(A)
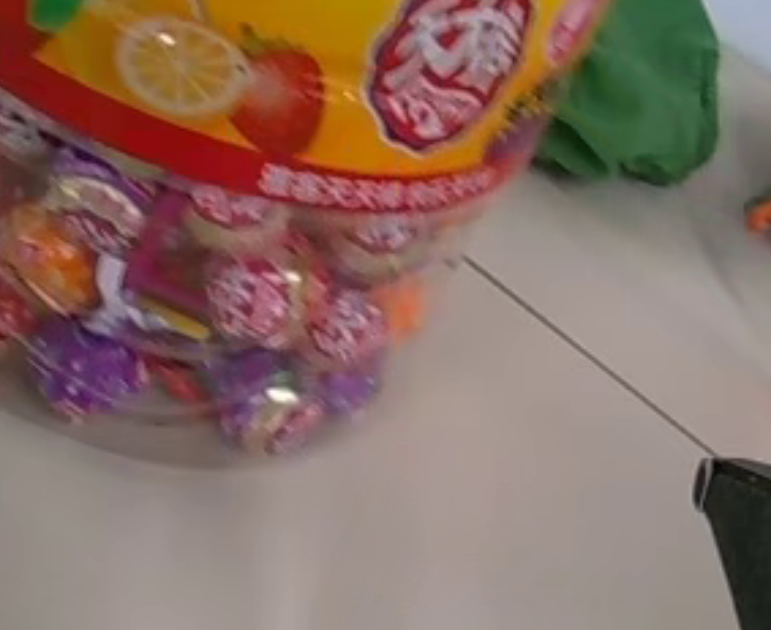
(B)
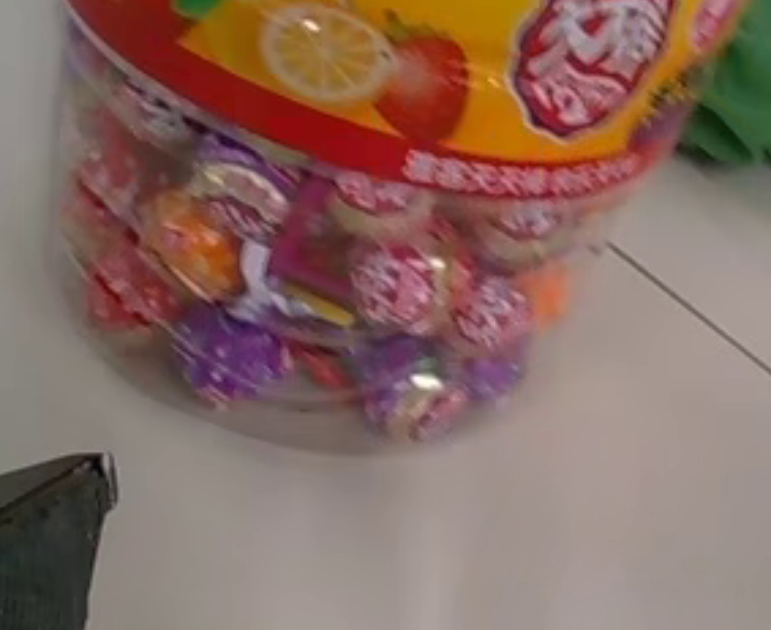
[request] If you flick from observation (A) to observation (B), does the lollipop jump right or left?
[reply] right
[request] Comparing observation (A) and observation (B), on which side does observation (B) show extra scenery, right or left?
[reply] left
